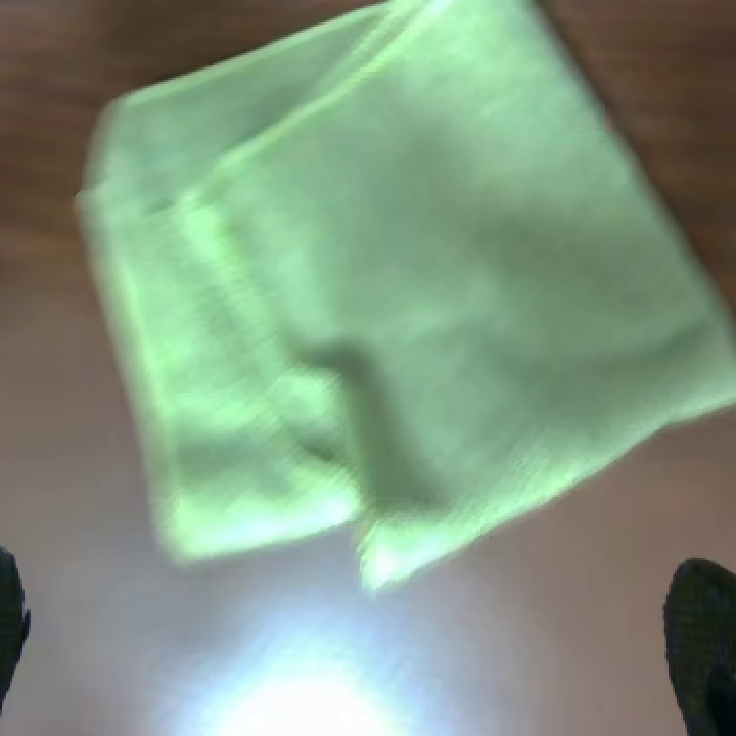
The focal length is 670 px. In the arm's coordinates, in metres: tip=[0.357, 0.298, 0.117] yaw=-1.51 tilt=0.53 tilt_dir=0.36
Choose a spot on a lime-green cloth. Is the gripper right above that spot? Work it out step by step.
Lime-green cloth: at (418, 317)
Spot straight below the gripper: (398, 509)
Gap right in the image ≈ 0.006 m
Gap up in the image ≈ 0.060 m
Image right, in the arm's axes = (cos(yaw), sin(yaw)) = (cos(-1.51), sin(-1.51)) = (0.061, -0.998)
Image up, in the arm's axes = (-sin(yaw), cos(yaw)) = (0.998, 0.061)
Move = gap right · image right + gap up · image up = 0.006 · (0.061, -0.998) + 0.060 · (0.998, 0.061) = (0.060, -0.002) m
Goal = tip + move = (0.357, 0.298) + (0.060, -0.002) = (0.417, 0.296) m
Length of the move = √(0.060² + (-0.002)²) = 0.060 m
Lined up (within 0.02 m)? 0.060 ≥ 0.02, so no
